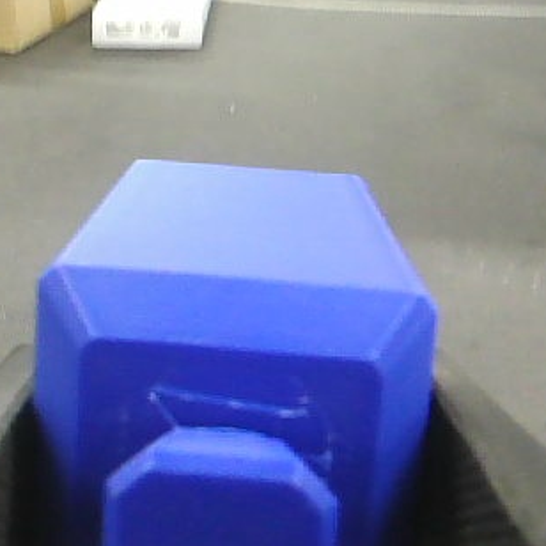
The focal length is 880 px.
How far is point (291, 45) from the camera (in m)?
1.145
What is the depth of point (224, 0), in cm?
136.2
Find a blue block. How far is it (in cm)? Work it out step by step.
Location: (254, 304)
Edges: (36, 395), (424, 418)
Size in pixels = sqrt((424 - 36)^2 + (418 - 395)^2) = 389 px
Actual size: about 4.5 cm
Depth = focal length * actual size / size in pixels = 880 * 4.5 / 389 = 10.2 cm
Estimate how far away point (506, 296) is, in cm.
59.5
